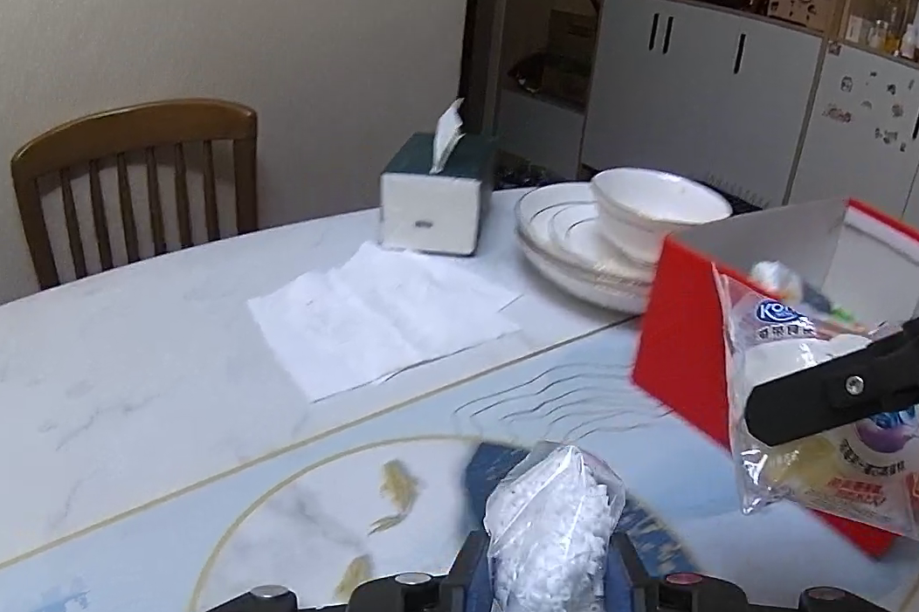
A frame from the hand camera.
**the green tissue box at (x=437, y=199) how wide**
0.093 m

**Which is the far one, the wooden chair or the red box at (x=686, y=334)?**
the wooden chair

